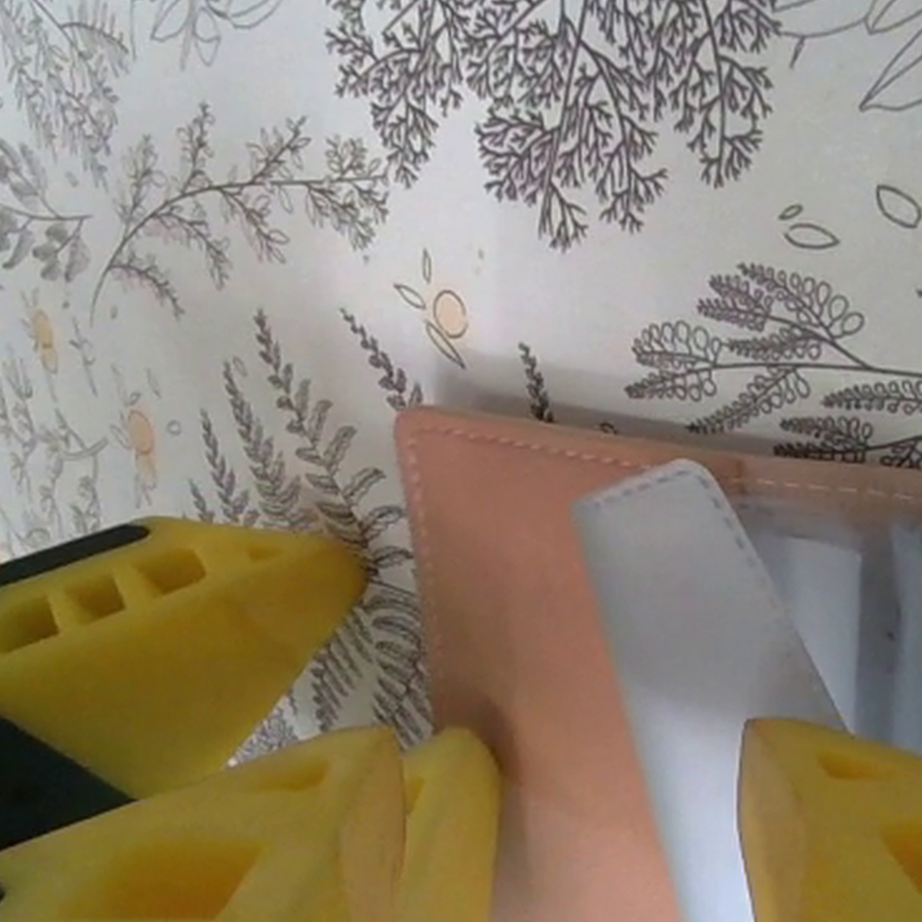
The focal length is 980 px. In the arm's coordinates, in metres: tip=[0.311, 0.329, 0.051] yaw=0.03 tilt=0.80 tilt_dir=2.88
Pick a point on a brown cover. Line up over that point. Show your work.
Brown cover: pixel (585, 910)
Where the gripper would land: (653, 720)
Gap right in the image ~ -0.031 m
Gap up in the image ~ -0.055 m
Image right, in the arm's axes = (cos(yaw), sin(yaw)) = (cos(0.03), sin(0.03)) = (1.000, 0.030)
Image up, in the arm's axes = (-sin(yaw), cos(yaw)) = (-0.030, 1.000)
Move = gap right * image right + gap up * image up = -0.031 * (1.000, 0.030) + (-0.055) * (-0.030, 1.000) = (-0.029, -0.056) m
New position = tip + move = (0.311, 0.329) + (-0.029, -0.056) = (0.282, 0.273) m
Distance to move = sqrt((-0.029)**2 + (-0.056)**2) = 0.063 m
Lined up already (within 0.02 m)? 0.063 >= 0.02, so no
